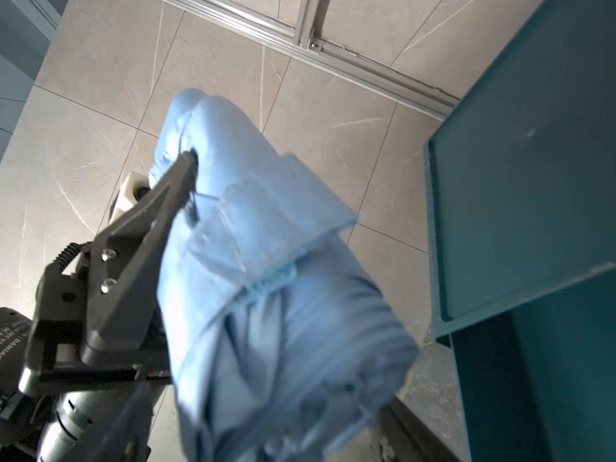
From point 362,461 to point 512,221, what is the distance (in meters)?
0.62

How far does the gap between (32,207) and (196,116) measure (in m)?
0.65

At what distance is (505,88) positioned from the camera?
0.24m

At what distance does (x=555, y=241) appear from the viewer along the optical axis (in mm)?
160

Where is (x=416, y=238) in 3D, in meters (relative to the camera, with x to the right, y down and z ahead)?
(0.225, 0.016, 0.662)

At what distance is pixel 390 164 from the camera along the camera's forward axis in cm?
66.0

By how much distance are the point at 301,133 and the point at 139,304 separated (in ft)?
1.88

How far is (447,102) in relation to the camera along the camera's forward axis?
0.66 metres

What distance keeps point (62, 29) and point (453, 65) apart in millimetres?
802

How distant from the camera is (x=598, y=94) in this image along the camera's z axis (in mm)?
168

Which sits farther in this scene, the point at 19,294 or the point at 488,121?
the point at 19,294

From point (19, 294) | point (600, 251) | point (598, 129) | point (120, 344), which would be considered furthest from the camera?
point (19, 294)

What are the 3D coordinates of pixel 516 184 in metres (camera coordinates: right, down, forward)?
(0.123, -0.026, 0.196)

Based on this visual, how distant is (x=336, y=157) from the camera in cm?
63.9

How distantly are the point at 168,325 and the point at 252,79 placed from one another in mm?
633

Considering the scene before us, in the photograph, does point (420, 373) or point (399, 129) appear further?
point (399, 129)

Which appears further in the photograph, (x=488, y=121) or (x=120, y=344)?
(x=488, y=121)

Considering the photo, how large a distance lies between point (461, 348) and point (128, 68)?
2.363 feet

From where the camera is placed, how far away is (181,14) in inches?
23.14

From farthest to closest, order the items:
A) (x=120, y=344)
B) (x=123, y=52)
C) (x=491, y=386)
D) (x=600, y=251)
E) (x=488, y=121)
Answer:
(x=123, y=52) > (x=488, y=121) > (x=491, y=386) > (x=600, y=251) > (x=120, y=344)

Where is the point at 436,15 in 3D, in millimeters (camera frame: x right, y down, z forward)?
(199, -321, 498)

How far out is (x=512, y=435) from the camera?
19.8 centimetres

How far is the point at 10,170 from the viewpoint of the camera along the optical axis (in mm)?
501
